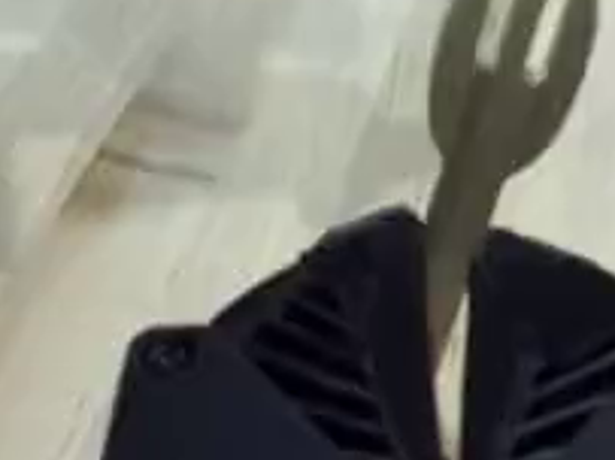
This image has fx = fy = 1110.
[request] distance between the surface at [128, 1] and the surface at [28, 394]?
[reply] Roughly 20.9 cm.
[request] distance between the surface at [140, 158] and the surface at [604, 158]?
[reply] Roughly 19.0 cm.
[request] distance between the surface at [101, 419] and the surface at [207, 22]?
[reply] Roughly 20.9 cm.
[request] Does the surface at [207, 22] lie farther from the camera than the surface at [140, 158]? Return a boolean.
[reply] True
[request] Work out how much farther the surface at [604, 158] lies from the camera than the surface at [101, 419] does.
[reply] Around 12.0 cm deeper.
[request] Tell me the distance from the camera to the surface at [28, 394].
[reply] Depth: 34.1 cm.
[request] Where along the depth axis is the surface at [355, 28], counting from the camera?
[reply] Maybe 50.0 cm.
